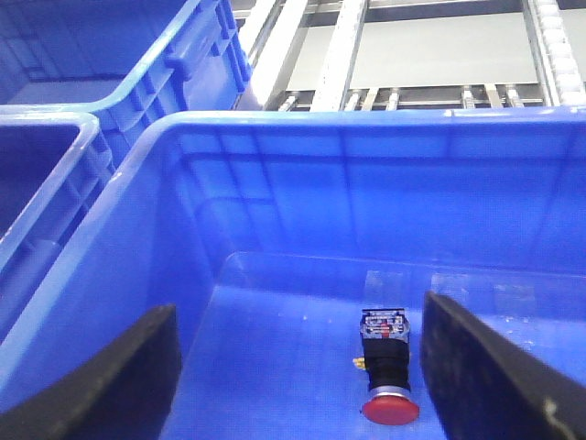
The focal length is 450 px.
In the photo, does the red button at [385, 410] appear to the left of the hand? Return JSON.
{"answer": false}
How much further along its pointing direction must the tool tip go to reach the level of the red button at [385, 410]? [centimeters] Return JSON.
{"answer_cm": 13.1}
